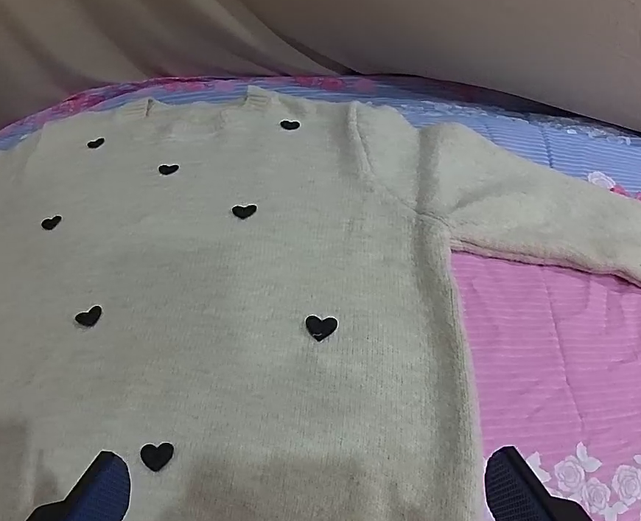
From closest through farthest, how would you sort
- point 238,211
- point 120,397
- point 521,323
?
point 120,397
point 521,323
point 238,211

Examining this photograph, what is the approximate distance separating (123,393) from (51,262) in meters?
0.164

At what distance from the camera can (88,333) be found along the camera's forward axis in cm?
30.1

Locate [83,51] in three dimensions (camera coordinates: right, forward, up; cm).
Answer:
(-34.8, 56.6, 33.0)

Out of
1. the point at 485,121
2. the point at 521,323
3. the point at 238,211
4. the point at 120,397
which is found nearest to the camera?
the point at 120,397

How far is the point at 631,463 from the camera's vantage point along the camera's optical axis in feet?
0.776

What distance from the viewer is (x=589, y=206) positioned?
396 millimetres

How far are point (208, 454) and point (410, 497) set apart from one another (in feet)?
0.393

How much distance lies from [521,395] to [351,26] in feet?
1.490

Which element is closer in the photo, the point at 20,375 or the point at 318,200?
the point at 20,375

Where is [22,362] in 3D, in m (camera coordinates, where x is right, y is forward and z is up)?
(-0.222, 0.279, -0.068)

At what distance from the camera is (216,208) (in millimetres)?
400

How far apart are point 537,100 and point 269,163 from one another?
352 mm

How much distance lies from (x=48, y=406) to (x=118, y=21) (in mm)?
535

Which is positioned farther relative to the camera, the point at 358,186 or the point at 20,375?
the point at 358,186

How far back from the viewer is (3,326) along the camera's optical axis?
0.301 m

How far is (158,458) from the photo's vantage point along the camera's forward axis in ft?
0.781

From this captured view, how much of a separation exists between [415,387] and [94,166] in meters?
0.405

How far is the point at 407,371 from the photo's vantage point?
0.928 feet

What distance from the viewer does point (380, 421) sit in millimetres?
259

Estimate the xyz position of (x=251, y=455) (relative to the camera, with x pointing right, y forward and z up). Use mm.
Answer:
(-40, 243, -112)

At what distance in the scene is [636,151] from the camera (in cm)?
47.3

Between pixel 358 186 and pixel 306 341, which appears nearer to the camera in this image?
pixel 306 341
